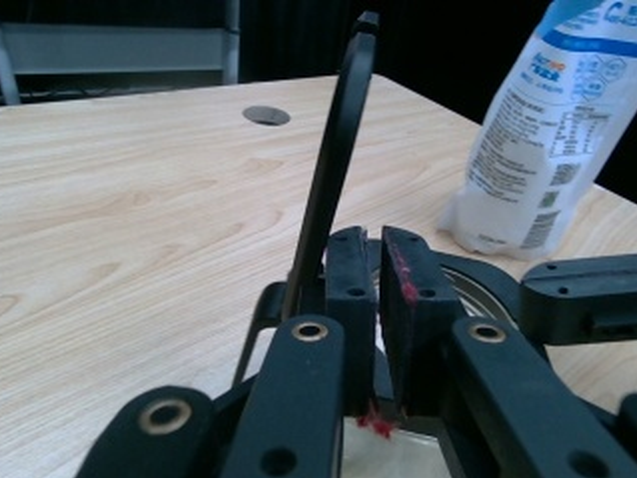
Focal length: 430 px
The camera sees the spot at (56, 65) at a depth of 139.0 centimetres.
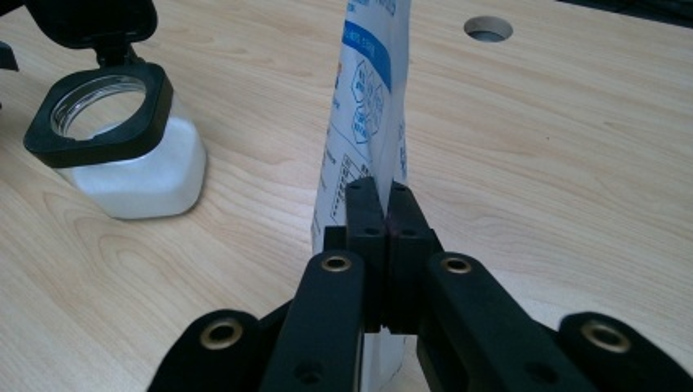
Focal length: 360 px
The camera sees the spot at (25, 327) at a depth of 22.1 centimetres.
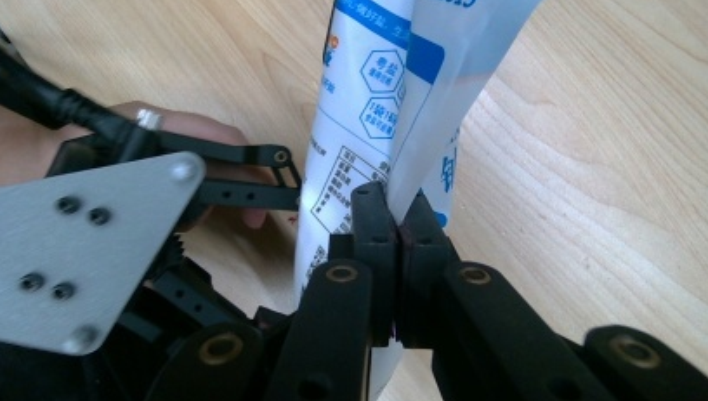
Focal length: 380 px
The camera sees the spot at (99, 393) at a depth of 25.3 centimetres.
